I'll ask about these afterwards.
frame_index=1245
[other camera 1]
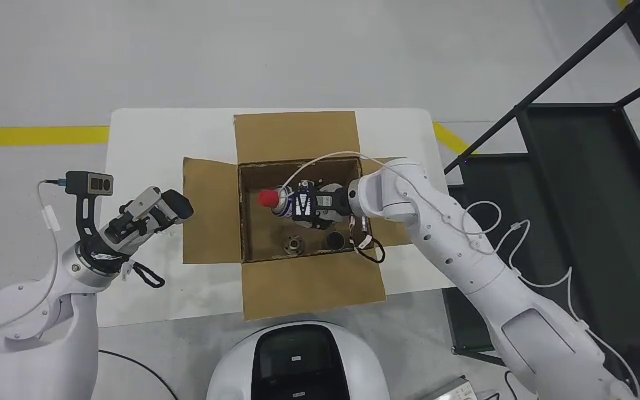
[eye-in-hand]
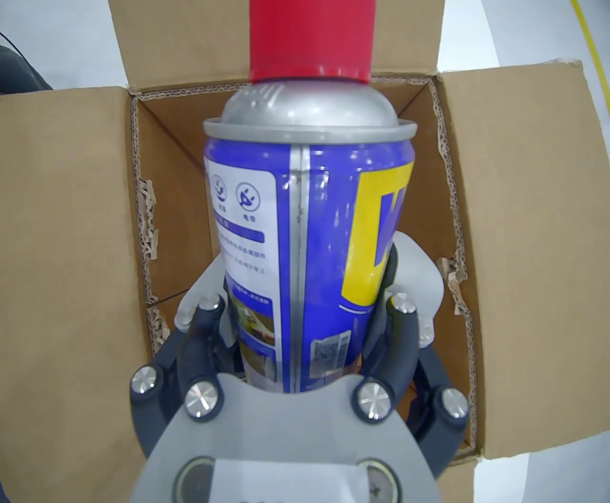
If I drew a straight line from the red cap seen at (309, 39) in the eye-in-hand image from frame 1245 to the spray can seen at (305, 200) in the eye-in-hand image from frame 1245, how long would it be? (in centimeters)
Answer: 4.0
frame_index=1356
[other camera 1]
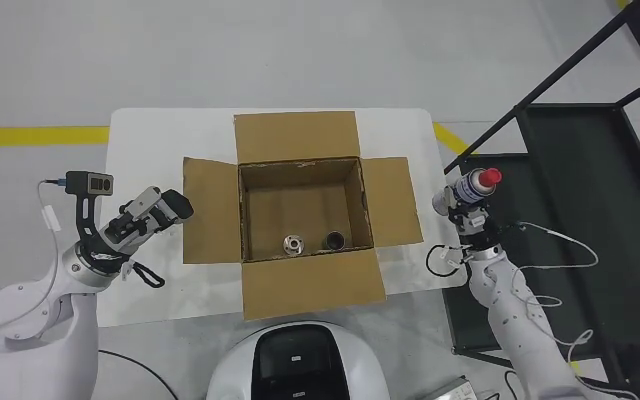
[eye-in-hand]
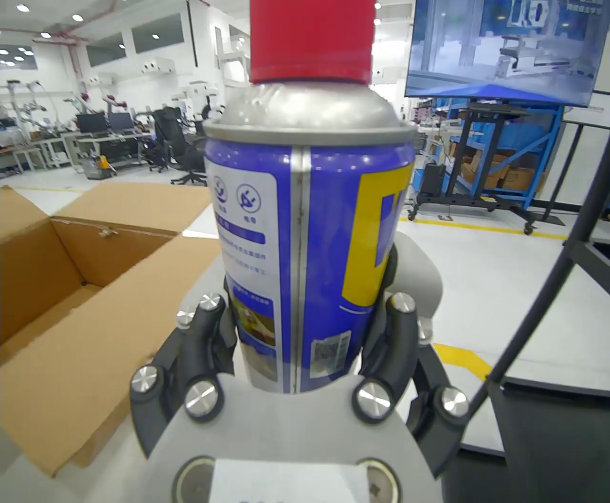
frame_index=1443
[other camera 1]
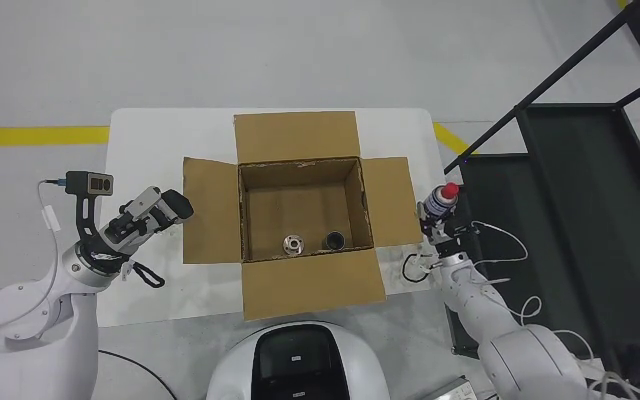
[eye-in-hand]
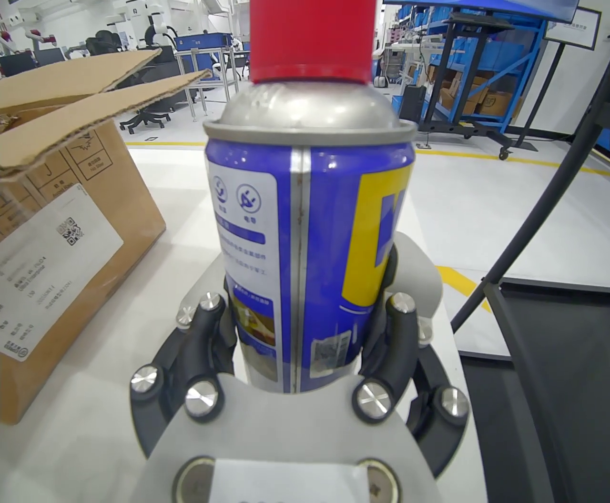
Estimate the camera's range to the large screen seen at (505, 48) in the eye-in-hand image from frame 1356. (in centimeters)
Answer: 150.4
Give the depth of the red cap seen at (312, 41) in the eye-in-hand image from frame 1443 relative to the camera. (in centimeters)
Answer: 5.4
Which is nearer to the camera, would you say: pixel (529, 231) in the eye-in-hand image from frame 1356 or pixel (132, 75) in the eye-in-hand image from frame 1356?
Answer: pixel (529, 231) in the eye-in-hand image from frame 1356
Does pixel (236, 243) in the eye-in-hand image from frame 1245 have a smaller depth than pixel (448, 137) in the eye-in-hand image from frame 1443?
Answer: Yes.
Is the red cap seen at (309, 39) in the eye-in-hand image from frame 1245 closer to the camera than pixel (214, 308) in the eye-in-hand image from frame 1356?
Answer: Yes.
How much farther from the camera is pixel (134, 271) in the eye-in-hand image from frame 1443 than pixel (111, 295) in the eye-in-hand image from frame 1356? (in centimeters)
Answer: 4.8
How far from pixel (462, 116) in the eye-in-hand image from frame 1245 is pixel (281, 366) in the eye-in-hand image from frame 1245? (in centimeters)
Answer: 20.5
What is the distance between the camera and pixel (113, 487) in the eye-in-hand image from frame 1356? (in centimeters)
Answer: 20.8
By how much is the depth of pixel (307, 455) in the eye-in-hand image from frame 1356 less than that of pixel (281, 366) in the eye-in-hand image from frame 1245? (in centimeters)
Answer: 4.3
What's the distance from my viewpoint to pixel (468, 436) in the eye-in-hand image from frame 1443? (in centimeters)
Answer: 14.1
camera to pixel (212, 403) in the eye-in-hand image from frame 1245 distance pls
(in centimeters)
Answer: 5.4
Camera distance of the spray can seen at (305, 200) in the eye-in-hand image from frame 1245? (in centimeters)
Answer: 5.8
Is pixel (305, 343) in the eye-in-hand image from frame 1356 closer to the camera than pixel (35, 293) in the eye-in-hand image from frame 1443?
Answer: Yes.
